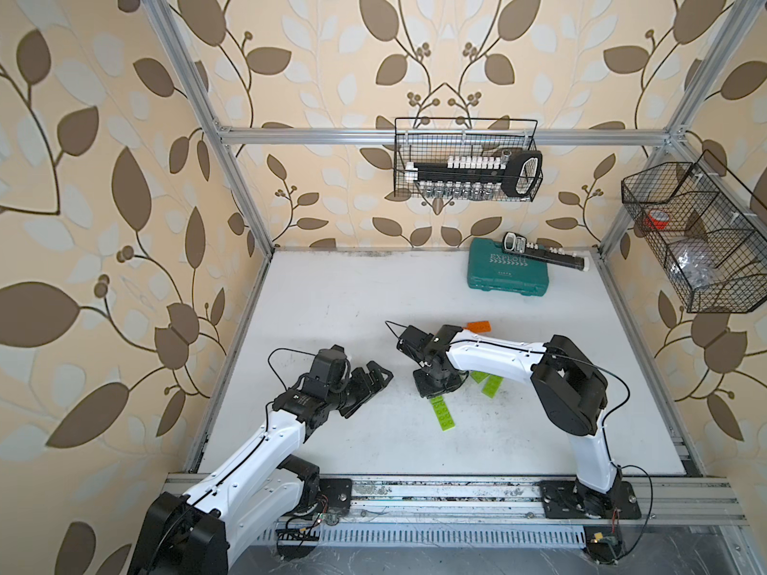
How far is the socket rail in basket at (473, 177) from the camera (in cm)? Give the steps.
Edges: (473, 156), (473, 198)
True size ≈ 10.4 cm
Apparent size = 198 − 156 = 42 px
Focal length ≈ 350 px
Distance from the camera = focal length × true size / apparent size = 350 × 10.4 / 42 = 86.7 cm
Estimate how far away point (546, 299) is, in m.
1.09
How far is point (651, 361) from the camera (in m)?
1.02
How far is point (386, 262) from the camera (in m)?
1.21
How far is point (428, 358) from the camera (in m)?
0.67
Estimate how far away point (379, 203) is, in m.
1.12
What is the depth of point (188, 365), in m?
0.85
